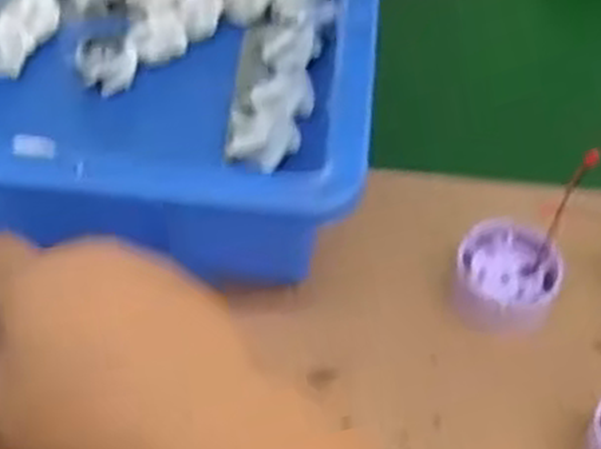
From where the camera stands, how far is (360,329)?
1.413ft

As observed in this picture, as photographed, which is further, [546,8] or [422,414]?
[546,8]

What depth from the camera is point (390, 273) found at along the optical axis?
45.0 cm

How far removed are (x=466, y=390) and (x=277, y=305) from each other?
0.090 metres

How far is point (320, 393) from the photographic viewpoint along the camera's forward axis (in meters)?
0.410

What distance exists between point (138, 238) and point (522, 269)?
169 mm

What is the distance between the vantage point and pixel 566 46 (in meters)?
1.219

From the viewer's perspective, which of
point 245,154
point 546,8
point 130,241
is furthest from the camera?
point 546,8

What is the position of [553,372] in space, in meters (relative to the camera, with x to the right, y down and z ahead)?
(0.110, 0.065, 0.424)

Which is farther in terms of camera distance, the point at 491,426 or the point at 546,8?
the point at 546,8

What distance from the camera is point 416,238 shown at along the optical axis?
0.460 m

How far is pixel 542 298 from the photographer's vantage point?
42.3 cm

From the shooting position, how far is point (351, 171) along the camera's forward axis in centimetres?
38.4

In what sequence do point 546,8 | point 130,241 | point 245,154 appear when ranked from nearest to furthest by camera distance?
point 130,241 → point 245,154 → point 546,8

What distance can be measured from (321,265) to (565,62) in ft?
2.862

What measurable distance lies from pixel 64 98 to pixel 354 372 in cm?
21.6

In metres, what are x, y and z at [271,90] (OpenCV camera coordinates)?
(-0.015, -0.068, 0.494)

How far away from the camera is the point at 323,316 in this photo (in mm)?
434

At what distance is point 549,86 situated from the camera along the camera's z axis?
1.239 metres

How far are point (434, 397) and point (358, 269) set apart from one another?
7.2cm

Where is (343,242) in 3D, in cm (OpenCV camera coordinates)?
(2.0, 0.8, 45.8)

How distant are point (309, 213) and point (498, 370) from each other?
116 mm

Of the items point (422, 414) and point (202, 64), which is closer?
point (422, 414)
